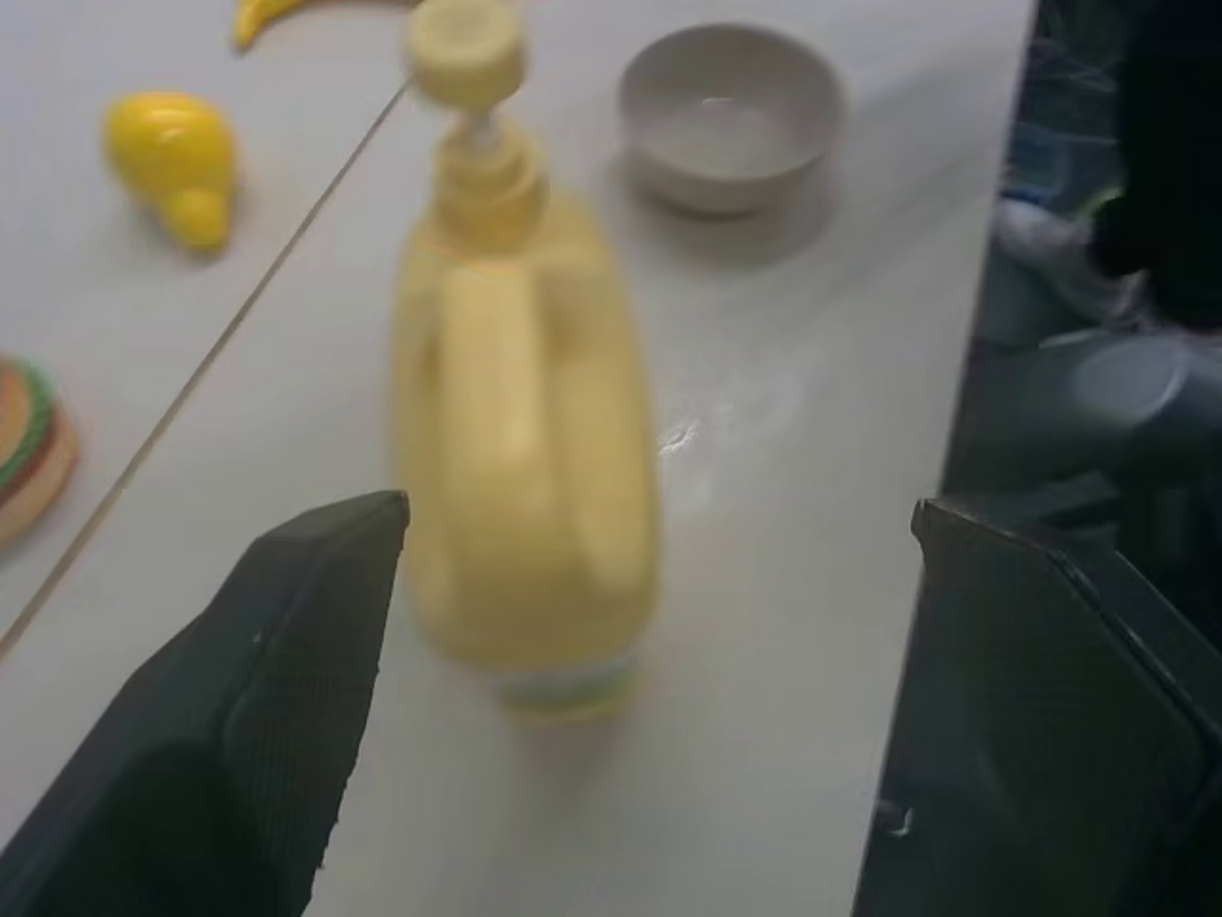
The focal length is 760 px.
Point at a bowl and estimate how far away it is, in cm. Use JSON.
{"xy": [732, 109], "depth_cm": 40.5}
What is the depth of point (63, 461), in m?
0.302
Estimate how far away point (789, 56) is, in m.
0.396
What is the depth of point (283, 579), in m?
0.071
